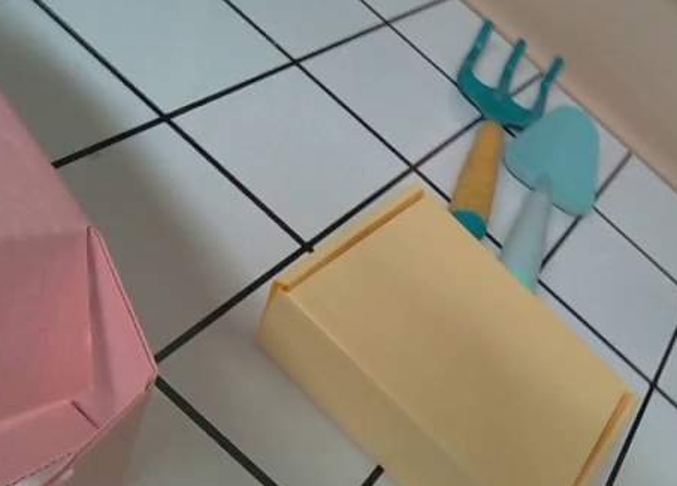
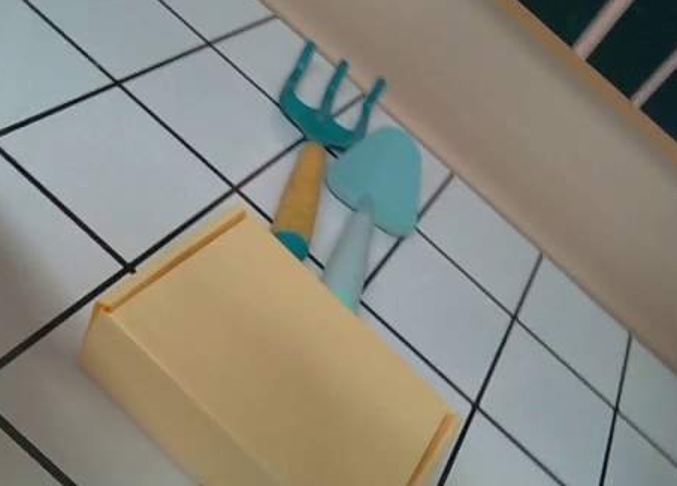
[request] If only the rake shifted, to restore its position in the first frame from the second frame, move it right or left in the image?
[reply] right
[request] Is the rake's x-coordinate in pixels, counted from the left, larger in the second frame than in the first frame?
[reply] no
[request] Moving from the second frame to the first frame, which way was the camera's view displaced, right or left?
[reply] left
